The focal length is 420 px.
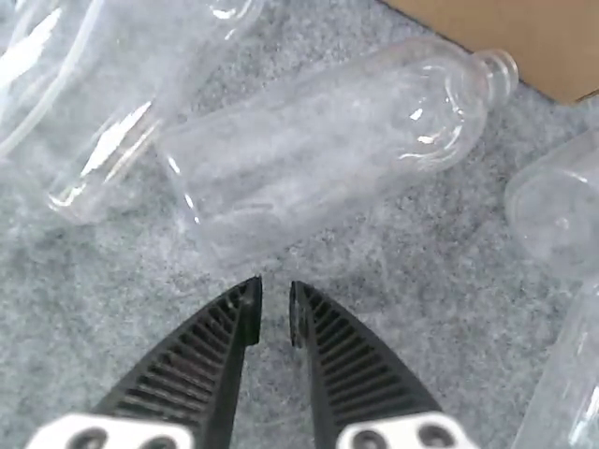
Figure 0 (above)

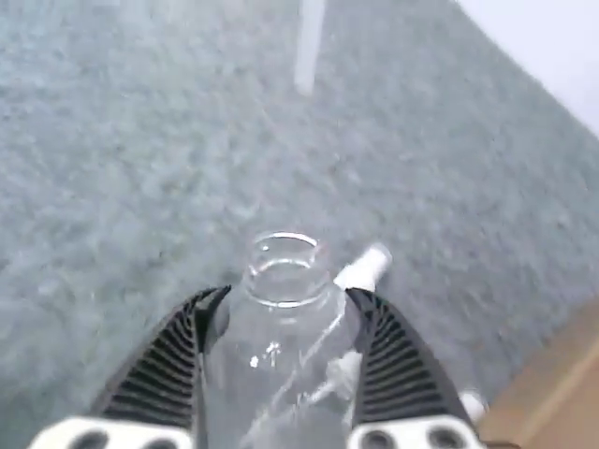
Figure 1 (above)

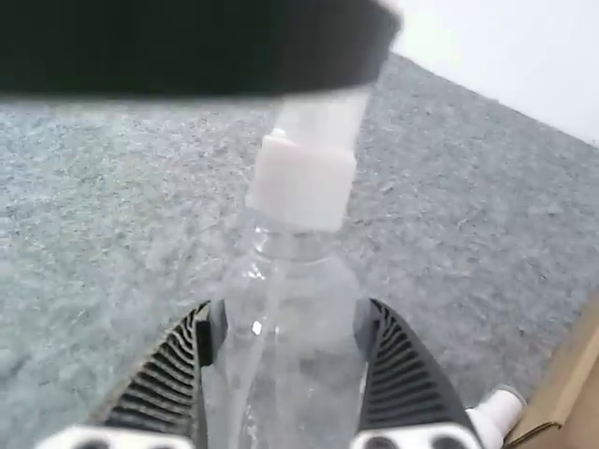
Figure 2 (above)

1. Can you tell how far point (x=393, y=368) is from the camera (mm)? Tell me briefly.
93 millimetres, roughly.
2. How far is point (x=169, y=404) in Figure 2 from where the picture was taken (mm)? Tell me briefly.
80 millimetres from the camera.
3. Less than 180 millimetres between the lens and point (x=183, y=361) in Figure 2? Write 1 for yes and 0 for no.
1
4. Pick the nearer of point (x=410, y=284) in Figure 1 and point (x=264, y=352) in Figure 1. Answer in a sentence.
Point (x=264, y=352) in Figure 1 is closer to the camera.
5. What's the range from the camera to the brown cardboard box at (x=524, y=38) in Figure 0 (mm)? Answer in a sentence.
The depth is 145 millimetres.
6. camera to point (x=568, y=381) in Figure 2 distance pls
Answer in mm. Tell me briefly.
About 189 millimetres from the camera.
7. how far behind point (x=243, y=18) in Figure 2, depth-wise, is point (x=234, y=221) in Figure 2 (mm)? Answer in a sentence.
Point (x=234, y=221) in Figure 2 is 225 millimetres farther back.
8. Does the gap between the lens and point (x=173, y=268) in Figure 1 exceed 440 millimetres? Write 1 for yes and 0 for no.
0
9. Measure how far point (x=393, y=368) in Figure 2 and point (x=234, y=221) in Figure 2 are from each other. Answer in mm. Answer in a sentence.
It's about 226 millimetres.
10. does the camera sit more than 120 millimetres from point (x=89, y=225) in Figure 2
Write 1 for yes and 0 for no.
1
